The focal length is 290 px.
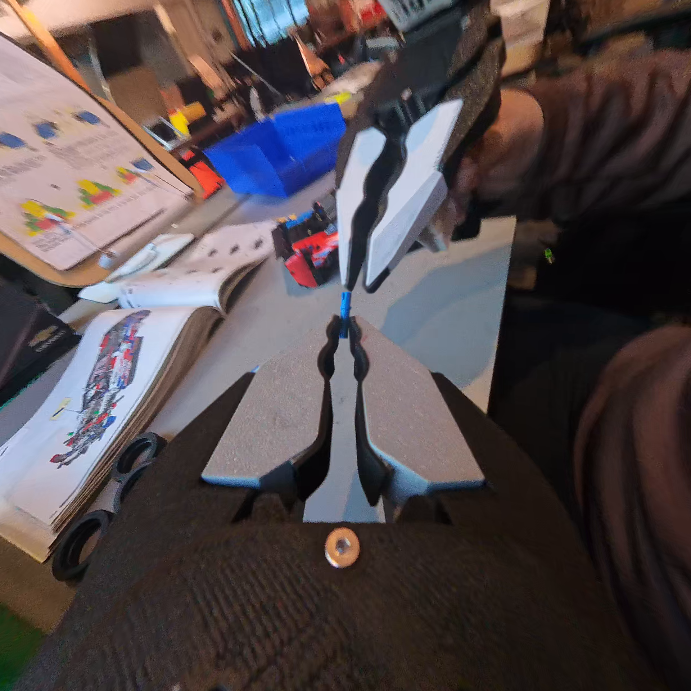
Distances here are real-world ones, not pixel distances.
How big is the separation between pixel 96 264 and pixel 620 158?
637mm

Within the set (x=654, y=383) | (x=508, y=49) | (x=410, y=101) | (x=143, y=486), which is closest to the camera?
(x=143, y=486)

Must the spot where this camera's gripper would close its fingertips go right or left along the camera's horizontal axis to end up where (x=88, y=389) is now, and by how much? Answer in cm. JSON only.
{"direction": "left", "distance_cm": 29.5}

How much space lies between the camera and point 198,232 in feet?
2.115

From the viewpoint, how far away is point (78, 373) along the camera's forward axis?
360 mm

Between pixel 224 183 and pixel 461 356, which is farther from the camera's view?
pixel 224 183

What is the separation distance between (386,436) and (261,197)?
73.5 cm

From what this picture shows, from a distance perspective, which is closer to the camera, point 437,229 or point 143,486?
point 143,486

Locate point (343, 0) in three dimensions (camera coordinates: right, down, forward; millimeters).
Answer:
(-17, -3668, 3083)

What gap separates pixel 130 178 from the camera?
1.704ft

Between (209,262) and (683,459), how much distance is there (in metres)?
0.548

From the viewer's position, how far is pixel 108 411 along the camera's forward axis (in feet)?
0.959

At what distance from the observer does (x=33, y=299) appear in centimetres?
44.4

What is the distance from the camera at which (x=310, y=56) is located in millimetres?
1020

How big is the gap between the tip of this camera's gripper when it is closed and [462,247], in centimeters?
23.4

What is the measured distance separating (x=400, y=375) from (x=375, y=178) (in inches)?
5.17

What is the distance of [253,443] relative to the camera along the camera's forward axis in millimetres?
72

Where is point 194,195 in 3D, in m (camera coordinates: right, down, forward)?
(-0.307, -0.304, 0.589)

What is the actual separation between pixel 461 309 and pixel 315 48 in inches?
148.21

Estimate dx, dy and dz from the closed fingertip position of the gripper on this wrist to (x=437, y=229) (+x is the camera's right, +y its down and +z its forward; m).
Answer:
(0.055, -0.053, 0.018)

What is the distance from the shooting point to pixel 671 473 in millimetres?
149

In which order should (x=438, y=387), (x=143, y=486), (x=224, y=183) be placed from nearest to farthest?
(x=143, y=486) < (x=438, y=387) < (x=224, y=183)

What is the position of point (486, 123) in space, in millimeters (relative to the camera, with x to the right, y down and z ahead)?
(68, -107, 140)

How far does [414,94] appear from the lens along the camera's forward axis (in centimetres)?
15.8

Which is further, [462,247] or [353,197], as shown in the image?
[462,247]

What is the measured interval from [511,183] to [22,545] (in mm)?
471

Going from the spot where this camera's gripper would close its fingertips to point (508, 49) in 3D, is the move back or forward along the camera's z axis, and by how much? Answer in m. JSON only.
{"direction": "forward", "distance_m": 0.431}
